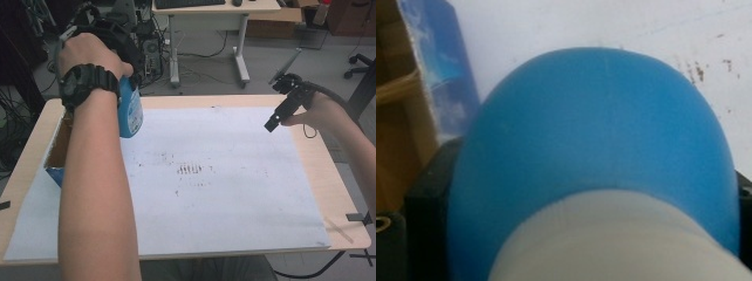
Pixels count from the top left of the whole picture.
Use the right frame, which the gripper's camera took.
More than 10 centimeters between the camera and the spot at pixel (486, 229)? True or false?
false
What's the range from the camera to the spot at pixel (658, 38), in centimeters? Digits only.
40
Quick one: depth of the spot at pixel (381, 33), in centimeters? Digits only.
38
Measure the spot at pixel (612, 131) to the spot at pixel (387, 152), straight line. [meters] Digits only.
0.32
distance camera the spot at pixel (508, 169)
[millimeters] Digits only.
79
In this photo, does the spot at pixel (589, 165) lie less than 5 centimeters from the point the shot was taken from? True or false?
false
